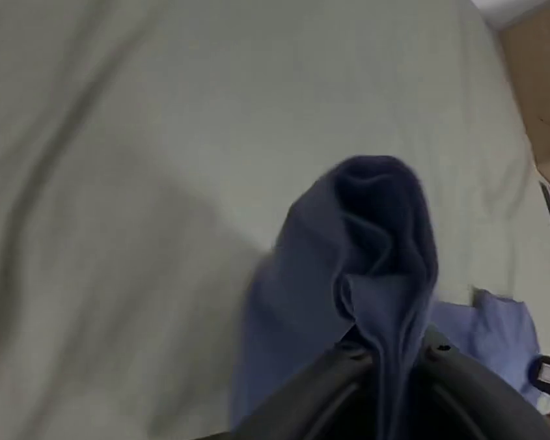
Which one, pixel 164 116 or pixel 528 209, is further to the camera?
pixel 528 209

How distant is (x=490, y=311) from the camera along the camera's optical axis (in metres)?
0.440

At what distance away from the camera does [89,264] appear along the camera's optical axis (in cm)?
23.2

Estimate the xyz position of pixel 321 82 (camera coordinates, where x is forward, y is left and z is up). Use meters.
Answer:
(0.402, -0.049, 0.156)

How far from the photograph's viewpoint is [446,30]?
0.701m

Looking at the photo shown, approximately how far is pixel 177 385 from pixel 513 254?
23.02 inches

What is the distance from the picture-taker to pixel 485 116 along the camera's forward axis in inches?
26.67

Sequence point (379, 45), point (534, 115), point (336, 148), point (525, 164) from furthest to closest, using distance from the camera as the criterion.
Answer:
point (534, 115), point (525, 164), point (379, 45), point (336, 148)

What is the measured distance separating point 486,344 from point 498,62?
2.984 ft

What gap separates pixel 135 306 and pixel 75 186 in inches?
3.44

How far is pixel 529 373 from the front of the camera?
29.1 centimetres

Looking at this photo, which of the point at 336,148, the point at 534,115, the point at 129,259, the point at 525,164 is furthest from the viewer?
the point at 534,115

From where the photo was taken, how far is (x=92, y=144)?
250 millimetres

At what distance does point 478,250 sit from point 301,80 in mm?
356

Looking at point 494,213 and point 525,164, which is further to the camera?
point 525,164

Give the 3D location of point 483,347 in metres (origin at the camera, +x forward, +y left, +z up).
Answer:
(0.406, -0.253, -0.174)

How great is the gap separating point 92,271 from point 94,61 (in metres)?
0.156

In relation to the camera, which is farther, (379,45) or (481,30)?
(481,30)

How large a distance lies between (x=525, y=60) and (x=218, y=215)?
1131mm

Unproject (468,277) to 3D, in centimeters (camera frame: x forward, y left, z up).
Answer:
(45.6, -25.8, -8.6)

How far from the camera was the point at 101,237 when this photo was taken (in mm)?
241

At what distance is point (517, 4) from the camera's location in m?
0.905

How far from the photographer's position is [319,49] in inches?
16.40
